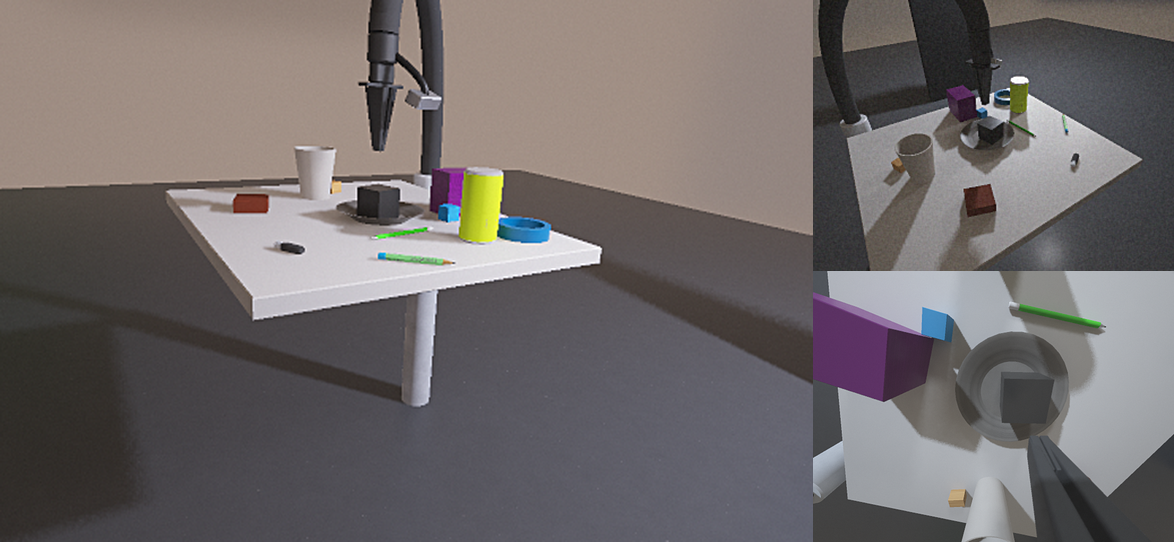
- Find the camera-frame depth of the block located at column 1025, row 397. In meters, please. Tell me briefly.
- It's roughly 0.158 m from the lens.
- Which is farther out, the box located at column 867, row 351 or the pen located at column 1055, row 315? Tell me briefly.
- The pen is further.
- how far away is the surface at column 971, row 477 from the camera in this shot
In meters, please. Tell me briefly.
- Roughly 0.297 m from the viewpoint.
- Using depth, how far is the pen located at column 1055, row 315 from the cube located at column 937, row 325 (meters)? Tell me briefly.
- 0.153 m
